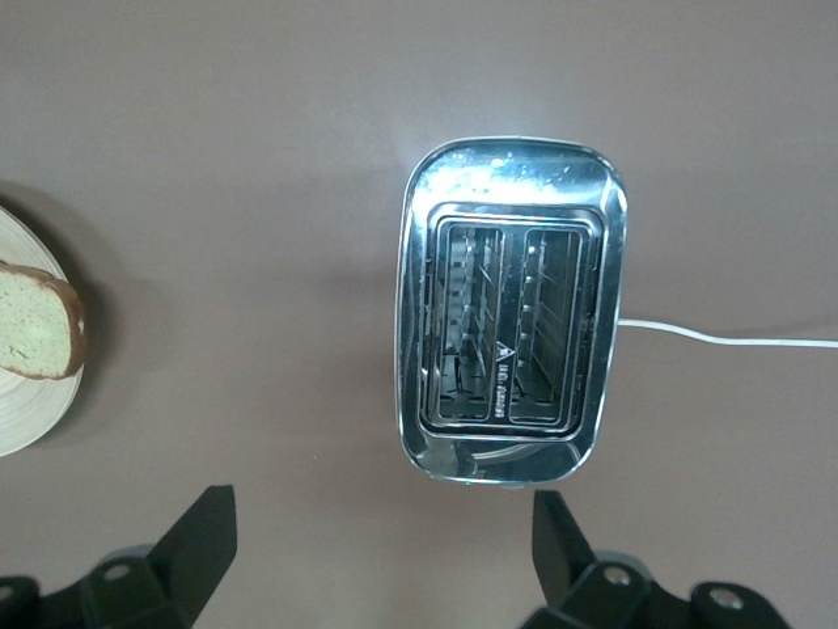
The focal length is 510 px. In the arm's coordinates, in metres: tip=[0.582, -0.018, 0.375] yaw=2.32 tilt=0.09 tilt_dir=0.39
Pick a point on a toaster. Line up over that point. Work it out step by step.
Toaster: pixel (511, 308)
Going straight down, the gripper lands at: (413, 344)
Offset right in the picture ≈ 0.068 m
Offset up in the picture ≈ 0.025 m
Picture right, in the arm's axes = (cos(yaw), sin(yaw)) = (cos(2.32), sin(2.32)) = (-0.681, 0.732)
Picture up, in the arm's axes = (-sin(yaw), cos(yaw)) = (-0.732, -0.681)
Move = offset right × picture right + offset up × picture up = 0.068 × (-0.681, 0.732) + 0.025 × (-0.732, -0.681) = (-0.065, 0.033) m
Target = tip + move = (0.582, -0.018) + (-0.065, 0.033) = (0.517, 0.015) m
Distance to move = √((-0.065)² + 0.033²) = 0.073 m
Lined up before the move (within 0.02 m)? 0.073 ≥ 0.02, so no
